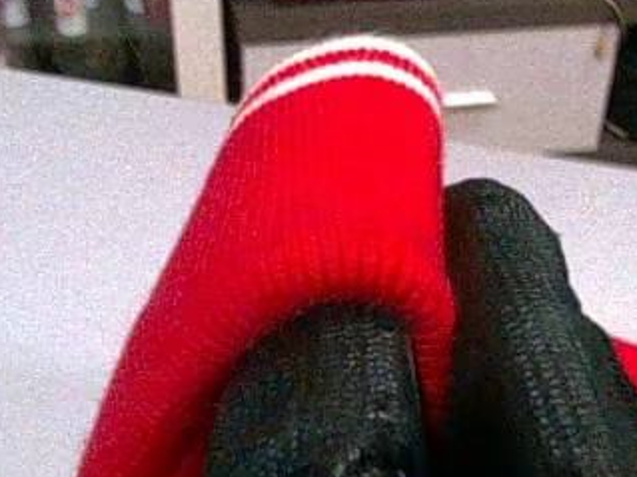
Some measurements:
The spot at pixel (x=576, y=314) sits 7.0 cm from the camera.
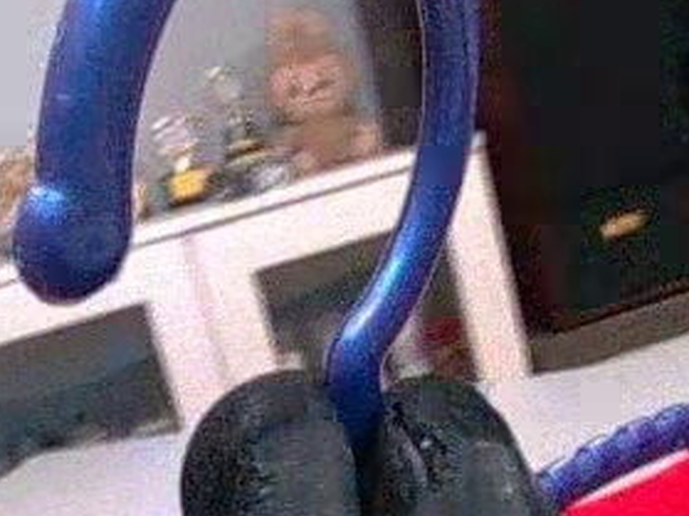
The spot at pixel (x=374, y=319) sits 9.6 cm from the camera.
